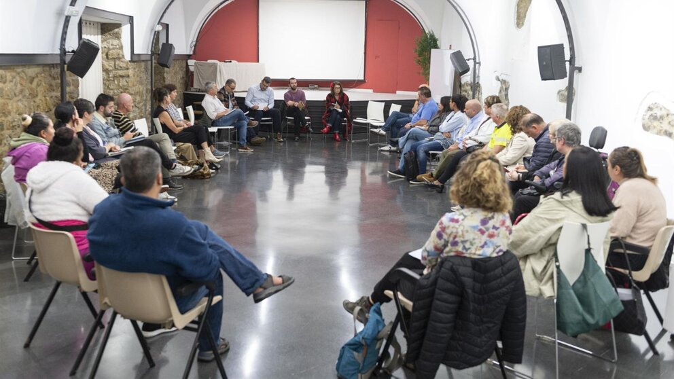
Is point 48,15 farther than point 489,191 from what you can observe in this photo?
Yes

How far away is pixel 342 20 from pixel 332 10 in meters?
0.37

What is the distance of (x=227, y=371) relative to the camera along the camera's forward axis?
3.54 metres

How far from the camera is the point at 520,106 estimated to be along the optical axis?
269 inches

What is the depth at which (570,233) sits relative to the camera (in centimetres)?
344

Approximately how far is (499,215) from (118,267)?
1.78 m

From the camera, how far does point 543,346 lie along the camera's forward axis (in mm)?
3986

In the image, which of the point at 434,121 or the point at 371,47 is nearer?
the point at 434,121

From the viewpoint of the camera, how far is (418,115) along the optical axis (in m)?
10.5

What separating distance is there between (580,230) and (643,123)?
10.6 feet

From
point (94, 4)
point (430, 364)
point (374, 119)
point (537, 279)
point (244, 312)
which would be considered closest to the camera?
point (430, 364)

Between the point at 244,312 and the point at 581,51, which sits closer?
the point at 244,312

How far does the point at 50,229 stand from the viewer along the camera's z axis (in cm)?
375

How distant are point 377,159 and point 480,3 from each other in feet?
11.3

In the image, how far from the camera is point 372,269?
530cm

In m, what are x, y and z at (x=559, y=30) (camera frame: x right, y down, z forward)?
(2.77, -1.97, 8.15)

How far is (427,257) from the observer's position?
327cm

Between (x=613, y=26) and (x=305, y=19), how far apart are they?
12457 mm

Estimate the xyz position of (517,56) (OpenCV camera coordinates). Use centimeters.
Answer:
(273, -202, 994)

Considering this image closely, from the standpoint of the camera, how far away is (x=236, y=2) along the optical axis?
59.5ft

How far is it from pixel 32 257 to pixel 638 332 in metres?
4.38

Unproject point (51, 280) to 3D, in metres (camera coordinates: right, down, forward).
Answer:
(-2.11, 0.67, 4.84)

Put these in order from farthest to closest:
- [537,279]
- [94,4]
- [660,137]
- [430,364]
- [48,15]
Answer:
[94,4], [48,15], [660,137], [537,279], [430,364]
